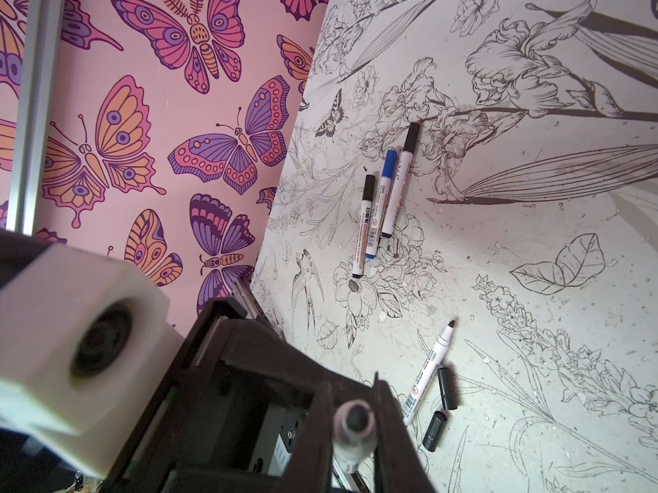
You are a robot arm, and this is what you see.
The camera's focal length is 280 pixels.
### Which side of the black pen cap seen at (445, 374) is its far side from the gripper, right or left, as the camera sees it? Format: JSON
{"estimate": "right"}

### Were the two exactly the same model, which would appear tinier in this gripper's view, the small black cap seen at (357, 420) or the black pen cap seen at (445, 374)? Format: JSON
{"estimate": "the black pen cap"}

### Measuring the blue cap seen at (390, 163)'s sideways offset from the gripper along the camera's left-to-right axis, is it positive or negative? Format: JSON
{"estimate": "positive"}

### For a loop over y counting up from 0 in top-left-origin pixel coordinates, which is reached first, the blue cap seen at (390, 163) or the small black cap seen at (357, 420)? Format: JSON
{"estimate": "the blue cap"}

### If the two objects were actually the same size, which would look bigger in the image, the blue cap seen at (390, 163) or the small black cap seen at (357, 420)? Format: JSON
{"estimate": "the small black cap"}

